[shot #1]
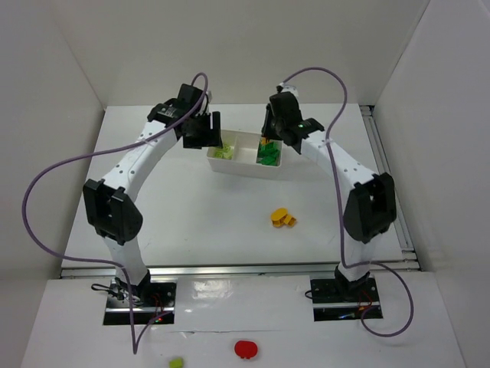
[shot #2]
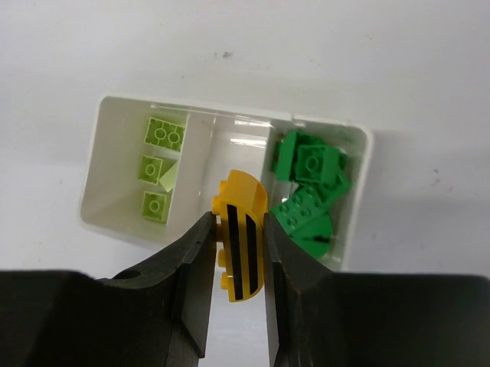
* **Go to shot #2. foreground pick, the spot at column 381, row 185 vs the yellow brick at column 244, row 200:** yellow brick at column 244, row 200
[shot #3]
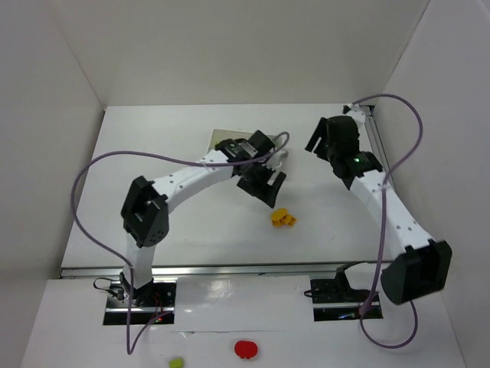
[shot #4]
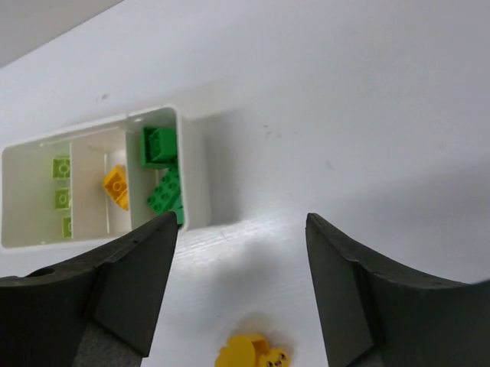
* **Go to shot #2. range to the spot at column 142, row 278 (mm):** 69
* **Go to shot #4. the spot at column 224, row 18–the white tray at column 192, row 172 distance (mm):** 236
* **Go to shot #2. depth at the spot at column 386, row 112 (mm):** 315
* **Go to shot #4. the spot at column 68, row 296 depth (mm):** 64
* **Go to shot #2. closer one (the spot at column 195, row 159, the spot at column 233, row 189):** spot at column 233, row 189
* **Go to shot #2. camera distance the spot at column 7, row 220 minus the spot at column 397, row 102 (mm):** 144
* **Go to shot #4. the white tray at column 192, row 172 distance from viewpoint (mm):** 335
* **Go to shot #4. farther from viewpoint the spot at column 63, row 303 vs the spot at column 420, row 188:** spot at column 420, row 188
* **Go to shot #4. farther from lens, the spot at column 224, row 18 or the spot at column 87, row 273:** spot at column 224, row 18
